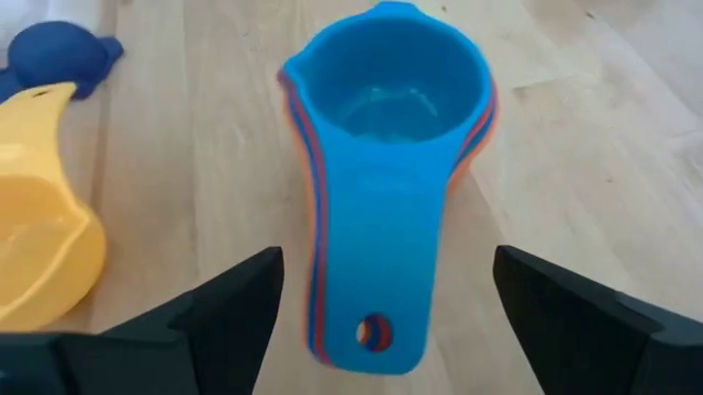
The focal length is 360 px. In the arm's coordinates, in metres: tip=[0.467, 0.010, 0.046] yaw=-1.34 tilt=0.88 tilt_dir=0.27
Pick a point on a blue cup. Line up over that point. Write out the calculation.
Blue cup: pixel (387, 81)
Spot straight below the gripper: (387, 260)
Gap right in the picture ≈ 0.004 m
Gap up in the picture ≈ 0.088 m
Picture right, in the arm's axes = (cos(yaw), sin(yaw)) = (cos(-1.34), sin(-1.34)) = (0.229, -0.973)
Picture up, in the arm's axes = (-sin(yaw), cos(yaw)) = (0.973, 0.229)
Move = gap right × picture right + gap up × picture up = 0.004 × (0.229, -0.973) + 0.088 × (0.973, 0.229) = (0.087, 0.016) m
New position = tip + move = (0.467, 0.010) + (0.087, 0.016) = (0.554, 0.026) m
Length of the move = √(0.087² + 0.016²) = 0.088 m
Lined up before moving (within 0.02 m)? 0.088 ≥ 0.02, so no
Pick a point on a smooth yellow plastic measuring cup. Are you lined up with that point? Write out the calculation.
Smooth yellow plastic measuring cup: pixel (52, 235)
Spot straight below the gripper: (387, 260)
Gap right in the picture ≈ -0.148 m
Gap up in the picture ≈ 0.027 m
Picture right, in the arm's axes = (cos(yaw), sin(yaw)) = (cos(-1.34), sin(-1.34)) = (0.229, -0.973)
Picture up, in the arm's axes = (-sin(yaw), cos(yaw)) = (0.973, 0.229)
Move = gap right × picture right + gap up × picture up = -0.148 × (0.229, -0.973) + 0.027 × (0.973, 0.229) = (-0.008, 0.150) m
New position = tip + move = (0.467, 0.010) + (-0.008, 0.150) = (0.459, 0.160) m
Length of the move = √((-0.008)² + 0.150²) = 0.150 m
Lined up (within 0.02 m)? 0.150 ≥ 0.02, so no
